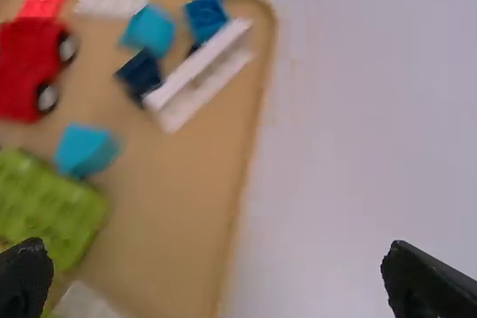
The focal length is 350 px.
**Is the dark blue block at (139, 76)'s width under 1.4 cm?**
no

**Let me know the depth of the wooden tray.**
about 25.3 cm

**Please compare the red car and the green block at (32, 201) and say which is nearer to the camera.**
the green block

**Distance, the green block at (32, 201) to the red car at (21, 68)?**
about 11.2 cm

